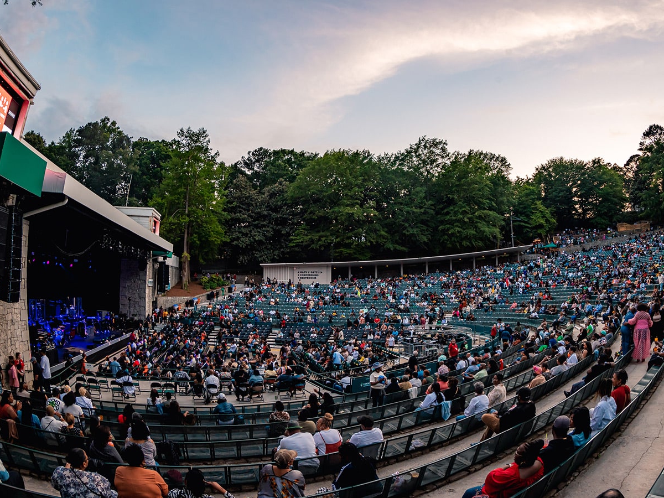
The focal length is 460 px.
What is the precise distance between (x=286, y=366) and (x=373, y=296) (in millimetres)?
18687

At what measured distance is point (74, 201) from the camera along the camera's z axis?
16.2 meters

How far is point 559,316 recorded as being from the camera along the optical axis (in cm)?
1978

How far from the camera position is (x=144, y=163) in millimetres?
65132

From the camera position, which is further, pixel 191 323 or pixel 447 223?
pixel 447 223

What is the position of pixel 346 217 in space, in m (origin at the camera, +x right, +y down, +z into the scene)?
(1.66, -3.43, 48.98)

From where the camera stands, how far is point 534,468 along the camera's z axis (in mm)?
4233

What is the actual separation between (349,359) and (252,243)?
3415 cm

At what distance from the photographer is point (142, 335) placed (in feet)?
82.7

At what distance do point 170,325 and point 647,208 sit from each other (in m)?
56.7

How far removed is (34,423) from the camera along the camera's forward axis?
7.76 m

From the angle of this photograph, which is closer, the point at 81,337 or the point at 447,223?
the point at 81,337

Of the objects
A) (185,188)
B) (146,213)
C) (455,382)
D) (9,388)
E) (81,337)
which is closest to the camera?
(455,382)

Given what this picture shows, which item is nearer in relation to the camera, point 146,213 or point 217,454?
point 217,454

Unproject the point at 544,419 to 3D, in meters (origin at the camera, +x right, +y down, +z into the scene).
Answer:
(3.32, 2.65, 6.88)

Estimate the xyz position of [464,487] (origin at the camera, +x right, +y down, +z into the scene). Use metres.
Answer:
(1.65, 2.96, 5.55)

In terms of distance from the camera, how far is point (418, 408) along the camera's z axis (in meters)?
8.94

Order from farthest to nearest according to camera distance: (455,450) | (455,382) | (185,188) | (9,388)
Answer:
1. (185,188)
2. (9,388)
3. (455,382)
4. (455,450)

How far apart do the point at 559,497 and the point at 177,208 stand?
4330 cm

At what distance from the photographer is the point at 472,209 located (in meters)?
51.6

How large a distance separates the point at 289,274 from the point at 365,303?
47.4 feet

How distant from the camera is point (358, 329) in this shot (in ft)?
82.2

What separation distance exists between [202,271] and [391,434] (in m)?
43.7
